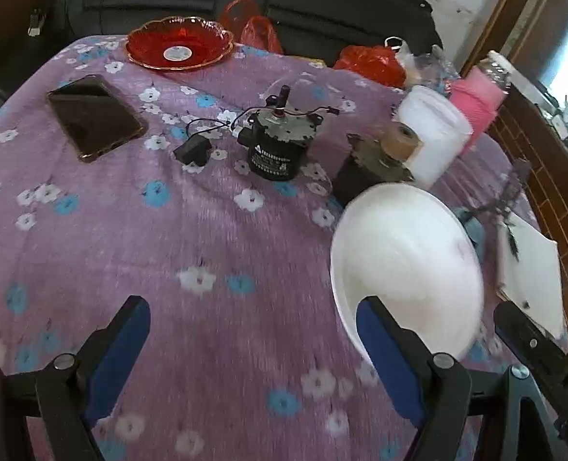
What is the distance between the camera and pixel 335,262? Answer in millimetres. 189 millimeters.
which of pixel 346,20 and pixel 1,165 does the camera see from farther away Pixel 346,20.
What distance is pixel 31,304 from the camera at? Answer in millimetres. 159 millimeters.
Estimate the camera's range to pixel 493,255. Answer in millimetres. 331 millimeters.
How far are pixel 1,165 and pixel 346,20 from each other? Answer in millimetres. 1318 millimeters.
